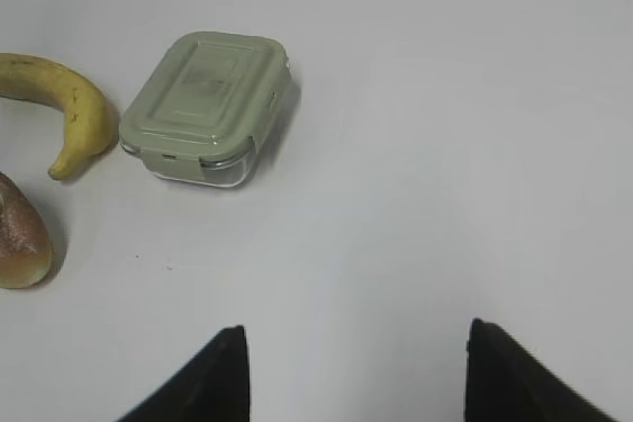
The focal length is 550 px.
Aligning the TCP with the lunch box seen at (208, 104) requires a shift to the left.
